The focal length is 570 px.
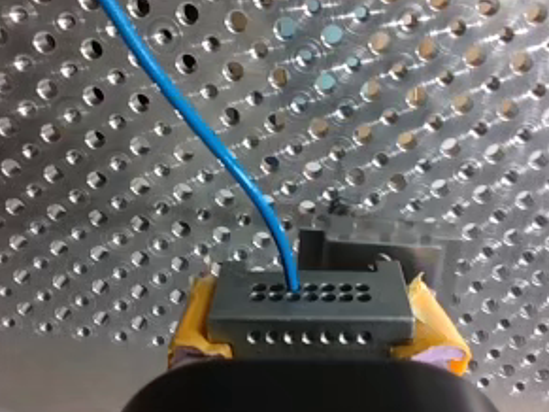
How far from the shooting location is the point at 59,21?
246 mm

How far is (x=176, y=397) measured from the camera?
0.079 meters

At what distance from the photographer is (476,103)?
245mm

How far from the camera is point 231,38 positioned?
24.2cm

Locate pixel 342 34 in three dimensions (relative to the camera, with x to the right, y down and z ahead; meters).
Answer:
(0.028, -0.071, 0.238)

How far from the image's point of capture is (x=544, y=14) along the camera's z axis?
0.229 m

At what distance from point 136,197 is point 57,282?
0.070 meters

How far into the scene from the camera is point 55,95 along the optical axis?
0.852ft

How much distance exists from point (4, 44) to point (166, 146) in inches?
3.10

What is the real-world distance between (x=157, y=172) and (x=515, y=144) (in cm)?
16.5

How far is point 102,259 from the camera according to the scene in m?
0.294

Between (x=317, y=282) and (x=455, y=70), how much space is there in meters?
0.155

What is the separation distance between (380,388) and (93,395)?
29.4cm

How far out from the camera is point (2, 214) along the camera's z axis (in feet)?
0.940

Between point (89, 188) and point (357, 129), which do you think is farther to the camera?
point (89, 188)

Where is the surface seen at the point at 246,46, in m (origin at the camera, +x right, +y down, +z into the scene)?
(-0.012, -0.067, 0.243)

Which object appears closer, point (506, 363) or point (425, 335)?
point (425, 335)

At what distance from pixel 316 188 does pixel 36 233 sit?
141 mm

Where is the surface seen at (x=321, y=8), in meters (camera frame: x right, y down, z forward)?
(0.019, -0.081, 0.234)

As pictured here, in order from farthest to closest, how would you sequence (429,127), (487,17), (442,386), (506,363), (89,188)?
(506,363) → (89,188) → (429,127) → (487,17) → (442,386)

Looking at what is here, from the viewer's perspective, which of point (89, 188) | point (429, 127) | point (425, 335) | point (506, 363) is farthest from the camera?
point (506, 363)

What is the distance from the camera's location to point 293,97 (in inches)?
9.87

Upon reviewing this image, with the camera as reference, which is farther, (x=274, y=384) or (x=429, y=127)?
(x=429, y=127)
